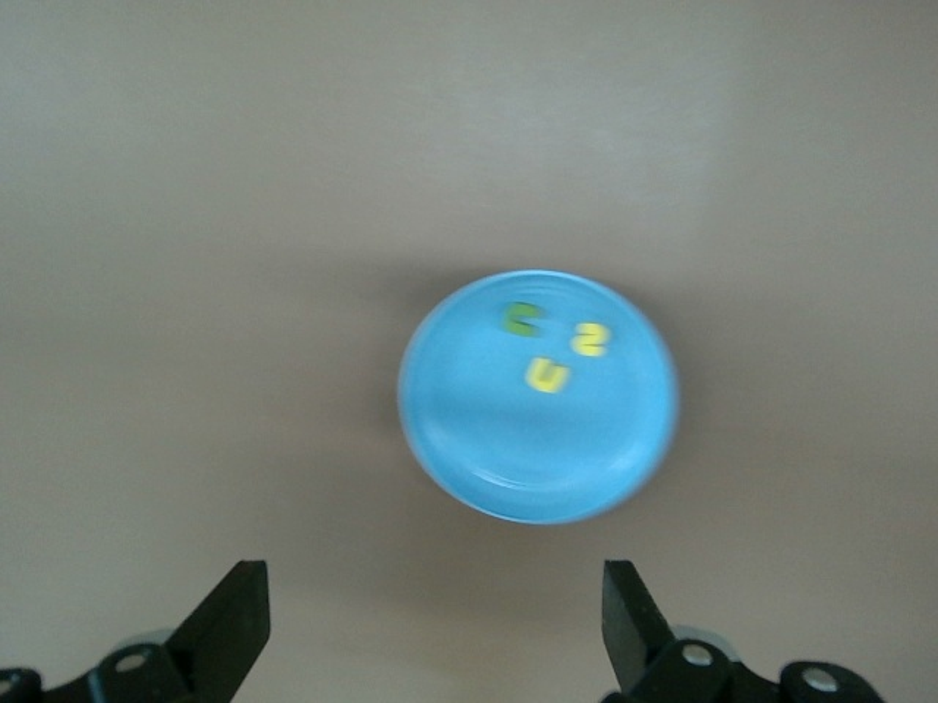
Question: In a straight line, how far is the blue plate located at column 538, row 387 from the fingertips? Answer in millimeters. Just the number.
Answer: 277

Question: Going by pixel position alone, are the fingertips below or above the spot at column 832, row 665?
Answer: above

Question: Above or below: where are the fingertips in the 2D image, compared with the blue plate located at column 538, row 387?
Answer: below

